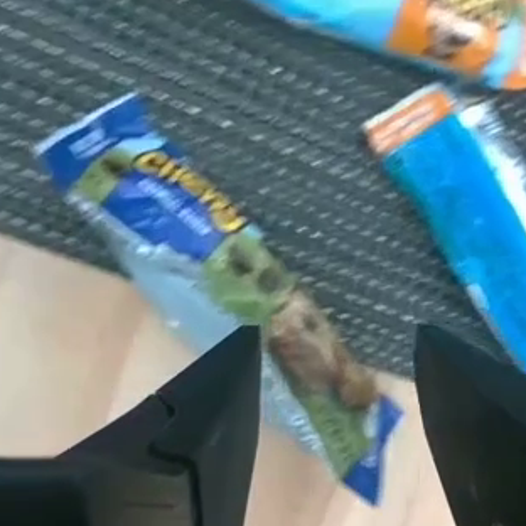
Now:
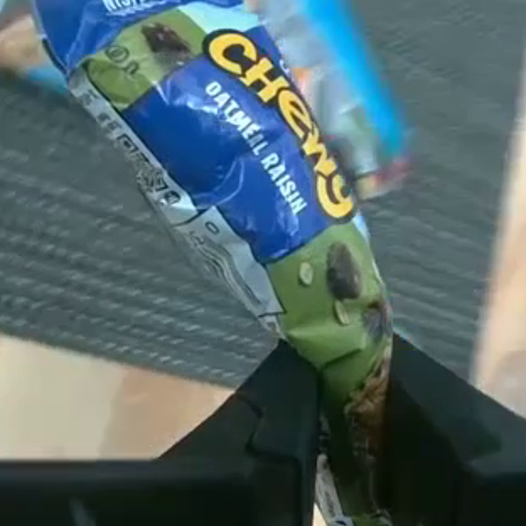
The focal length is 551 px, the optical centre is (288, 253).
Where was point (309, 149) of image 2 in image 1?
moved
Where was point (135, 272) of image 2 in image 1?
[303, 229]
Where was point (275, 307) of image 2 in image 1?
moved
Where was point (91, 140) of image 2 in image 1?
[266, 62]
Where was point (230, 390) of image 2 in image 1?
[395, 376]
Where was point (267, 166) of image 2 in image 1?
moved
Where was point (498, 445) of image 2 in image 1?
on the gripper
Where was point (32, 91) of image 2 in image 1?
out of view
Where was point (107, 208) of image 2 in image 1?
[277, 149]
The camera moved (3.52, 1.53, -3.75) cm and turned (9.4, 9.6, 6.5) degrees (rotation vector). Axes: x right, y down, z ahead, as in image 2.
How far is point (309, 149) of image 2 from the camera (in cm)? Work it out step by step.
Match in image 1: it moved, so can't triangulate
Estimated depth ≈ 8.5 cm
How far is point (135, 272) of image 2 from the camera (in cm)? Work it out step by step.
Match in image 1: (303, 229)
Lens distortion: small
With the camera's turn undone = (303, 229) rotated by (-9.4, -9.6, -6.5) degrees = (212, 324)
Parallax in x = 212 − 135 = 77 px
Pixels from centre = 212 − 288 = -76 px
Depth = (focal length × move right − pixels from centre × move ahead) ÷ parallax = (551 × 3.52 − (-76) × (-3.75)) ÷ 77 = (1939.52 − 285) ÷ 77 = 1654.52 ÷ 77 = 21.5 cm
